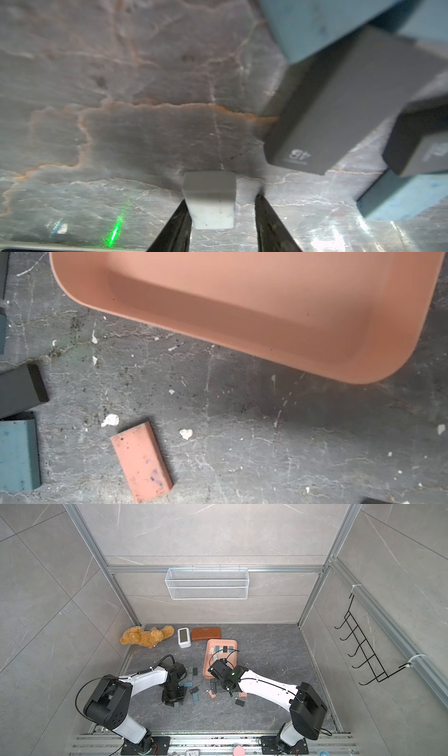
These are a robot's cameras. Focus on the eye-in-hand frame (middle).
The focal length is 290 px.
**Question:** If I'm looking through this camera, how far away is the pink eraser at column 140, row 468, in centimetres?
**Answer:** Approximately 18.6 cm.

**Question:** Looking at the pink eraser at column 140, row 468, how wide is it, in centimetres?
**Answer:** I'd estimate 2.7 cm.

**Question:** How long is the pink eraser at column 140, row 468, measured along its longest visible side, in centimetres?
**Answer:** 4.4 cm or so.

